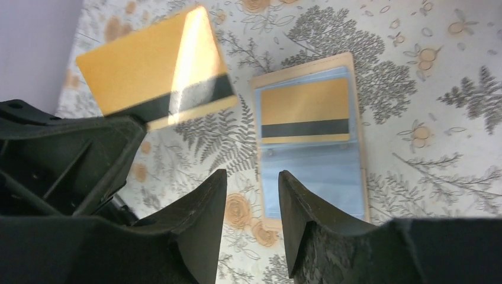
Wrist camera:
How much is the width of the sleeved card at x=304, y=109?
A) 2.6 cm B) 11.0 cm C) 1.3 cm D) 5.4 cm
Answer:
D
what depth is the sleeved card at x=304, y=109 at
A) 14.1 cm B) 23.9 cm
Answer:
B
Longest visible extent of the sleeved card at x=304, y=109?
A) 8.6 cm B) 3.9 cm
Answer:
A
